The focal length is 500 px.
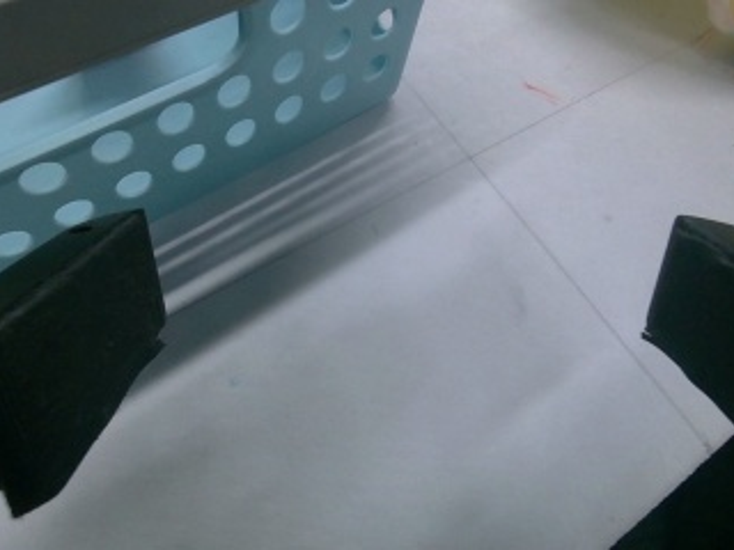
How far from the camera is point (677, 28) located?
199 mm

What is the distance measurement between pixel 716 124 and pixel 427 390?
14.9cm

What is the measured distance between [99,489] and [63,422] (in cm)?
6.3

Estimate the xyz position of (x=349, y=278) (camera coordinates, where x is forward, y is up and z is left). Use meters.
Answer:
(0.142, -0.001, 0.005)

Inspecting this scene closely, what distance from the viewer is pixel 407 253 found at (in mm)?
146

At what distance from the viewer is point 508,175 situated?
0.529ft

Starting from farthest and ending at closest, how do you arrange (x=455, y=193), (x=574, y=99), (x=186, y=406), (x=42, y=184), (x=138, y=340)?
1. (x=574, y=99)
2. (x=455, y=193)
3. (x=186, y=406)
4. (x=42, y=184)
5. (x=138, y=340)

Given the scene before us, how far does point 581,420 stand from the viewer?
13.1cm

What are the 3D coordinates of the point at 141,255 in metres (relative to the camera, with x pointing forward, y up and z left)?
(0.080, 0.003, 0.036)

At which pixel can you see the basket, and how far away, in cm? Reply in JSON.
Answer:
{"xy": [161, 127], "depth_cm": 11.1}

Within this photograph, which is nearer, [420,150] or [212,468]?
[212,468]

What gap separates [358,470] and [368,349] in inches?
1.21

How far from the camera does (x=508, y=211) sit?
6.12 inches

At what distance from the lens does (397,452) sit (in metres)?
0.124

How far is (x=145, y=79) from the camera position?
0.160 metres

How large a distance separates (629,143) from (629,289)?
5.7 cm

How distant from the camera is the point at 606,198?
0.161 meters

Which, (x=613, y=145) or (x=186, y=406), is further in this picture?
(x=613, y=145)
